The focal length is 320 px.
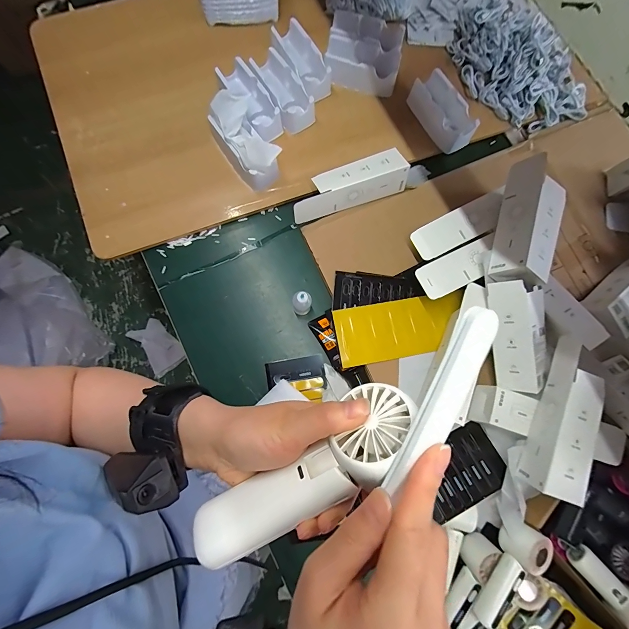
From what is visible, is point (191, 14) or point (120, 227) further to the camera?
point (191, 14)

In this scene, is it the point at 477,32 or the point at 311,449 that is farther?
the point at 477,32

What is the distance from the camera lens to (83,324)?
3.932 feet

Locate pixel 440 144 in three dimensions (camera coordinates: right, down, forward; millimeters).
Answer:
(273, -368, 684)

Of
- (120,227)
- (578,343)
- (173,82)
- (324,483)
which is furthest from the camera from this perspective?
(173,82)

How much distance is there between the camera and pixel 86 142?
64.8cm

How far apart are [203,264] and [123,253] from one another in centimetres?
15.2

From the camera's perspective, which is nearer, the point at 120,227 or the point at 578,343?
the point at 578,343

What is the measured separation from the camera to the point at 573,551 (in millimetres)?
502

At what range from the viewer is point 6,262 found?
116.4cm

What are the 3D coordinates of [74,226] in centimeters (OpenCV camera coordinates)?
(-97.2, -35.8, 128.4)

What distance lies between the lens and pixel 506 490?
20.81 inches

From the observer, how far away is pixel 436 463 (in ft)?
0.499

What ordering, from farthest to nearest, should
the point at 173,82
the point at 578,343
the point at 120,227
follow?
the point at 173,82 > the point at 120,227 > the point at 578,343

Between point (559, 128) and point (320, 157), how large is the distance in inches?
21.86

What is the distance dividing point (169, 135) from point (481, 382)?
79.7 centimetres

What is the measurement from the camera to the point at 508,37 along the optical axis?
0.723m

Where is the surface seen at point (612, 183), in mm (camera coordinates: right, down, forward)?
(636, -280, 676)

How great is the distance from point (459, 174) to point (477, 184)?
0.047 m

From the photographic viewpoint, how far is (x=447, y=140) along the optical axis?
0.666m

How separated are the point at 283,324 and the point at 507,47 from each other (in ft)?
2.636

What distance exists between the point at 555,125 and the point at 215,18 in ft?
2.672

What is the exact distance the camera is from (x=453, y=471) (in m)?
0.551
